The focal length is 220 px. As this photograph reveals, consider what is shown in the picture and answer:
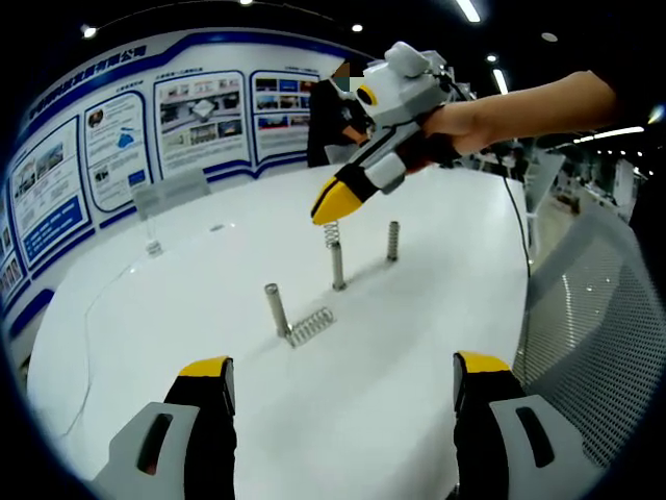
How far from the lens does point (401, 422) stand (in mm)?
122

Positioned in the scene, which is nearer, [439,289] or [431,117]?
[431,117]

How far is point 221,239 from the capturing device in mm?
421

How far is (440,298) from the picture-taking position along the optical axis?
23.6cm

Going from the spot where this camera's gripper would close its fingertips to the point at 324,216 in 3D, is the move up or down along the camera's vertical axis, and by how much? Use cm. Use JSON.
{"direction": "up", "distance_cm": 9.5}

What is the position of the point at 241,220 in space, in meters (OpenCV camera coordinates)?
(-0.248, -0.088, 0.518)

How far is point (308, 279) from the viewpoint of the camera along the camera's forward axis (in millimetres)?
286

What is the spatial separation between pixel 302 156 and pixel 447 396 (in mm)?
2713

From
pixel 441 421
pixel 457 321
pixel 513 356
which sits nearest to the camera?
pixel 441 421

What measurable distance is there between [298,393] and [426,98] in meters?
0.273

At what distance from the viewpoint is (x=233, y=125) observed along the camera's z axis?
1.734 m

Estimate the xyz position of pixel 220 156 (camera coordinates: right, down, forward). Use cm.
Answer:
(-116.8, -96.1, 178.0)

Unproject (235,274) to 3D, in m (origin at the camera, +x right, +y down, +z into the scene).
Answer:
(-0.155, 0.029, 0.303)

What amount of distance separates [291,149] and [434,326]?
8.422ft

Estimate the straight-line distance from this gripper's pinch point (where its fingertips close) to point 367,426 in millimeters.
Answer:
67

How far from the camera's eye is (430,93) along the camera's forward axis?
14.7 centimetres

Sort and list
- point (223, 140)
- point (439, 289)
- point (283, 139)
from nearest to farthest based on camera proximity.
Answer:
point (439, 289) < point (223, 140) < point (283, 139)

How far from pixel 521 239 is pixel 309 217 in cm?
48.1

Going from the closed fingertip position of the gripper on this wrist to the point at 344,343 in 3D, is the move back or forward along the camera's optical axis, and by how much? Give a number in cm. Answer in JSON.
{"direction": "forward", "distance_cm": 7.9}

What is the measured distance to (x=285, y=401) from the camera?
0.143m

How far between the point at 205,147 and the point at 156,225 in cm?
150.9

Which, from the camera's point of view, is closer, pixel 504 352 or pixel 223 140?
pixel 504 352

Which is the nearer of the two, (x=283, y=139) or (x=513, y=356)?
(x=513, y=356)

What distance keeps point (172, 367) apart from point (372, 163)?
0.278 metres

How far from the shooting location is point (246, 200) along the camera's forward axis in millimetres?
701

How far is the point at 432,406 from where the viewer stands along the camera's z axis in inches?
5.07

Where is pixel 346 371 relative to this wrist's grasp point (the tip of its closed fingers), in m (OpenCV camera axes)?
(0.002, 0.039, 0.052)
